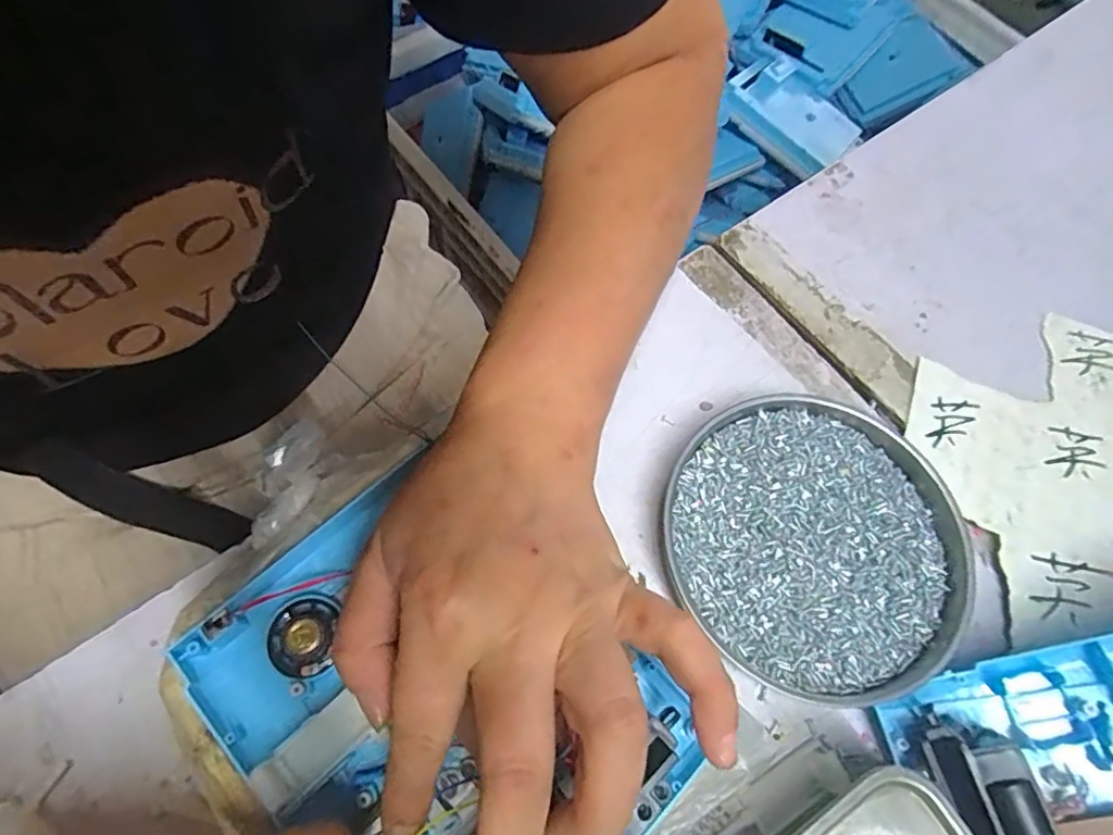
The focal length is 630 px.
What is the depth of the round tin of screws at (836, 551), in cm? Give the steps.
Endpoints: (661, 551), (972, 551)
True size ≈ 14.4 cm
Apparent size = 972 − 661 = 311 px
Depth = focal length × true size ÷ apparent size = 630 × 14.4 ÷ 311 = 29.2 cm
